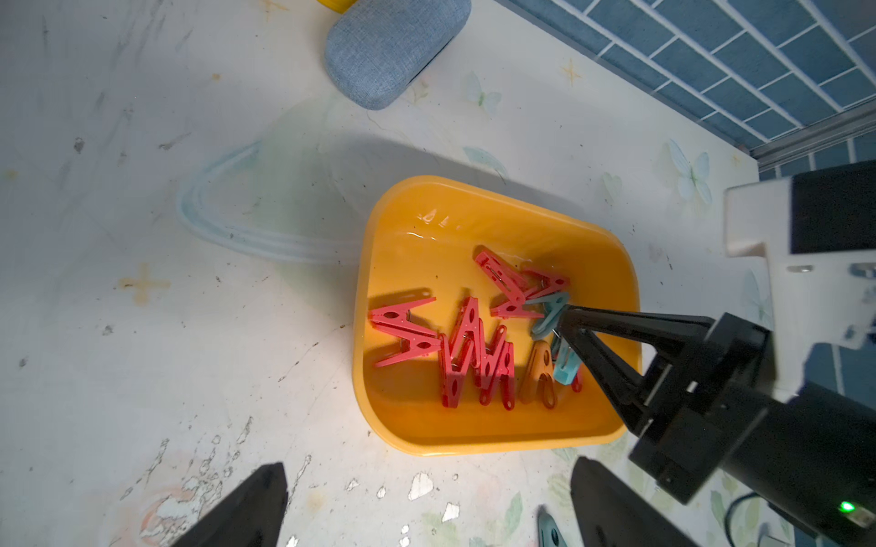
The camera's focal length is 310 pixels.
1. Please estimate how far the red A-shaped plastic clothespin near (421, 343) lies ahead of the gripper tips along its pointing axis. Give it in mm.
142
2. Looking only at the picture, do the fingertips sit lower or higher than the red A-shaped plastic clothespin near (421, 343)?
Lower
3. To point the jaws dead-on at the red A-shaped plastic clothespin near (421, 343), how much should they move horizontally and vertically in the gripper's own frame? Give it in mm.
6 left, then 60 down
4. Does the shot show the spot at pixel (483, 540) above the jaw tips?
No
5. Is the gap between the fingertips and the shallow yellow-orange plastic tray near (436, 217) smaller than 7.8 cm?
No
